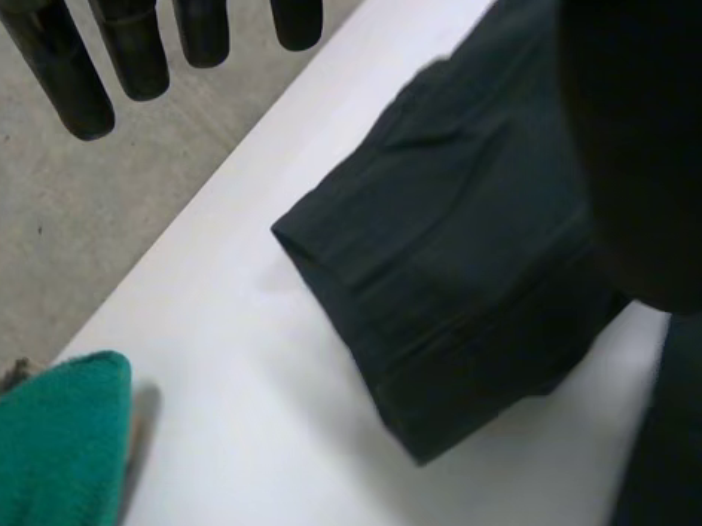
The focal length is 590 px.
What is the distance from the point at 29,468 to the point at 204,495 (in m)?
0.10

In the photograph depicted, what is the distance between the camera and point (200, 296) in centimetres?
46.0

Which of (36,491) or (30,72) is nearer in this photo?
(36,491)

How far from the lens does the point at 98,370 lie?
0.35m

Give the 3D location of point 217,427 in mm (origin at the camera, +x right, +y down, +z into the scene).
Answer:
(-76, 93, 328)

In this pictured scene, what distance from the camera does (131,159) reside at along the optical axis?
0.61 metres

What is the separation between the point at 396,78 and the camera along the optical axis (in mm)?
483

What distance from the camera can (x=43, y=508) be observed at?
29.4 cm

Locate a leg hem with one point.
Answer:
[353, 343]

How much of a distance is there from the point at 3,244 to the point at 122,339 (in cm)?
18.0

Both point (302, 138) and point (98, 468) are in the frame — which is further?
point (302, 138)

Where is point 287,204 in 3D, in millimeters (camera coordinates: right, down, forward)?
(-52, -48, 473)

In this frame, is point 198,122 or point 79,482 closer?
point 79,482

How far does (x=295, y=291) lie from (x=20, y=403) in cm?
17.5

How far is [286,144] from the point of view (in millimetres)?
560

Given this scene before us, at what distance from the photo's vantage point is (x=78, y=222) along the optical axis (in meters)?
0.60

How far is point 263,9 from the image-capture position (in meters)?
0.65

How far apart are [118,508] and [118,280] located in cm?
34.8
